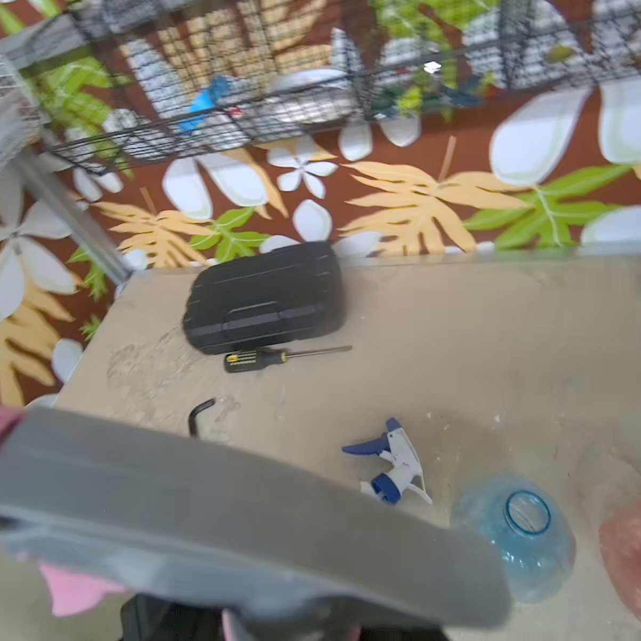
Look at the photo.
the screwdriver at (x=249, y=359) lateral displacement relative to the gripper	6.6 centimetres to the left
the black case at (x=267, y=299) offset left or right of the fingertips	3.9 centimetres to the left
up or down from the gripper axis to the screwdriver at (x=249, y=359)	down
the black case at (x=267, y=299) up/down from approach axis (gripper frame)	12.0 centimetres down
